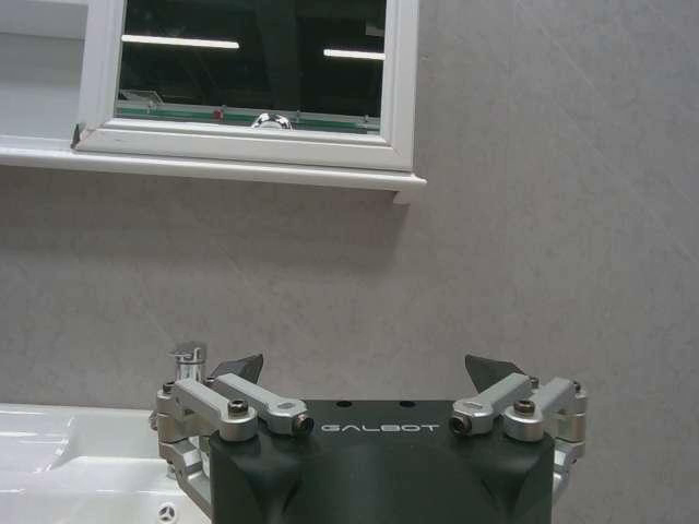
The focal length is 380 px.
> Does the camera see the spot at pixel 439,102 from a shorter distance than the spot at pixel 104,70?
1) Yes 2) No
2
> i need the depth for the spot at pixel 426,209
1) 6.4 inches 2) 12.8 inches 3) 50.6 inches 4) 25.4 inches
4
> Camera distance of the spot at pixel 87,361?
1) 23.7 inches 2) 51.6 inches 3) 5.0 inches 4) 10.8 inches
1
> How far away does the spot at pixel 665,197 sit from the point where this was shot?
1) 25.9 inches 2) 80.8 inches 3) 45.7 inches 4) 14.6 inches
1
